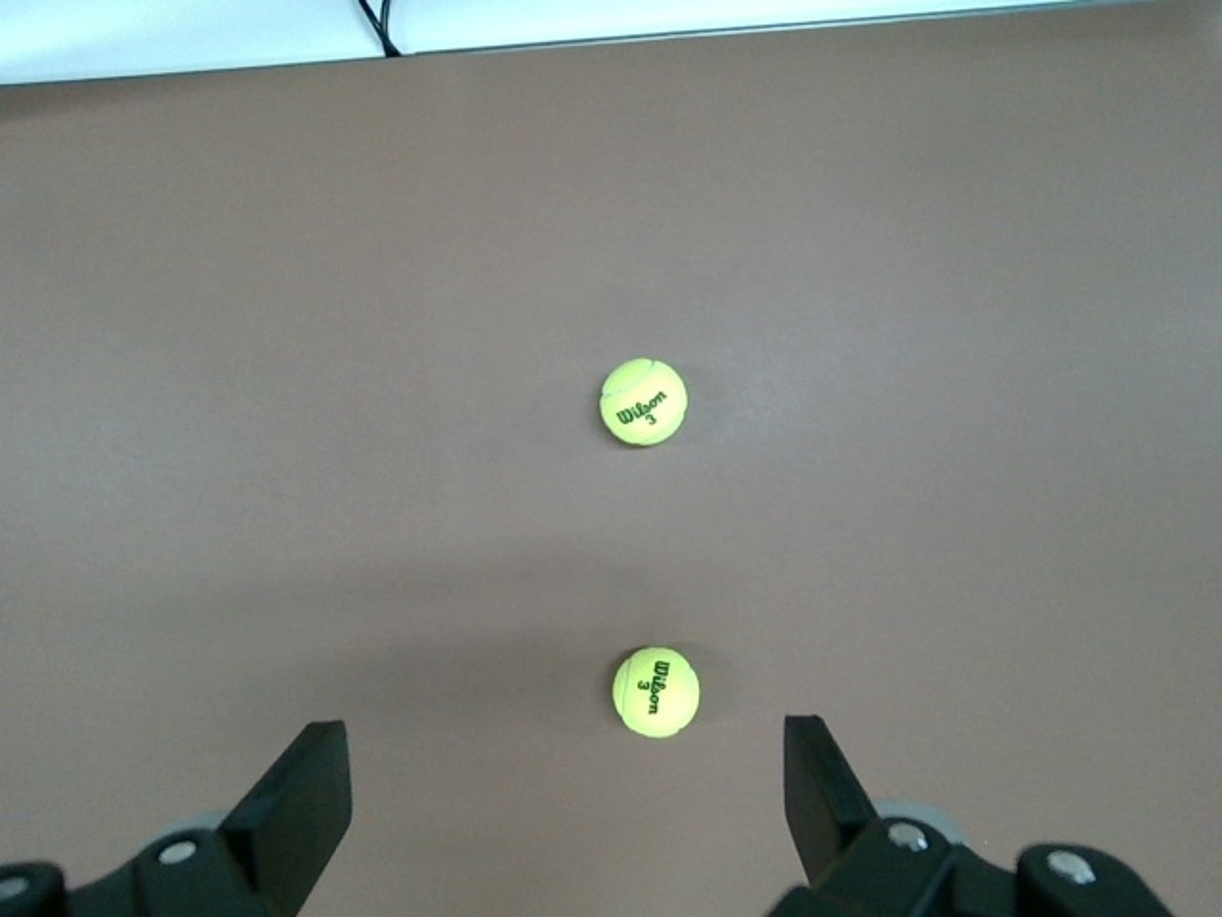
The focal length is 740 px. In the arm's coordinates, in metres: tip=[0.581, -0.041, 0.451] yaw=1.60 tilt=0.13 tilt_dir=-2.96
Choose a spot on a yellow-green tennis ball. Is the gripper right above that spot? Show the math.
Yellow-green tennis ball: pixel (655, 692)
Spot straight below the gripper: (610, 540)
Error right in the image ≈ 0.034 m
Error up in the image ≈ -0.110 m
Image right, in the arm's axes = (cos(yaw), sin(yaw)) = (cos(1.60), sin(1.60)) = (-0.029, 1.000)
Image up, in the arm's axes = (-sin(yaw), cos(yaw)) = (-1.000, -0.029)
Move = error right × image right + error up × image up = 0.034 × (-0.029, 1.000) + (-0.110) × (-1.000, -0.029) = (0.109, 0.037) m
Goal = tip + move = (0.581, -0.041) + (0.109, 0.037) = (0.690, -0.004) m
Length of the move = √(0.109² + 0.037²) = 0.115 m
Lined up (within 0.02 m)? 0.115 ≥ 0.02, so no
